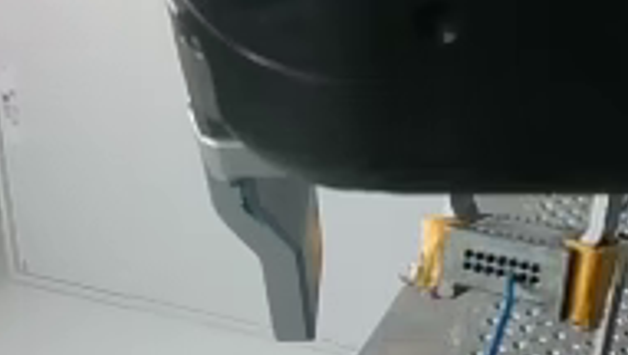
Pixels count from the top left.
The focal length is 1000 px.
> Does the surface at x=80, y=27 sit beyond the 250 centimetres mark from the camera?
No.
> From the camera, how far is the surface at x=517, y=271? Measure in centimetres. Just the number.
32.4
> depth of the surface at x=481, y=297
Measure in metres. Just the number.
0.616
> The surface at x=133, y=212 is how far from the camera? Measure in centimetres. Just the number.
182.7
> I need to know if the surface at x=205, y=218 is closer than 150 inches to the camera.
Yes.
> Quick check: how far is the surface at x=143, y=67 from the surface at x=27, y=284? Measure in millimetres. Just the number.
567
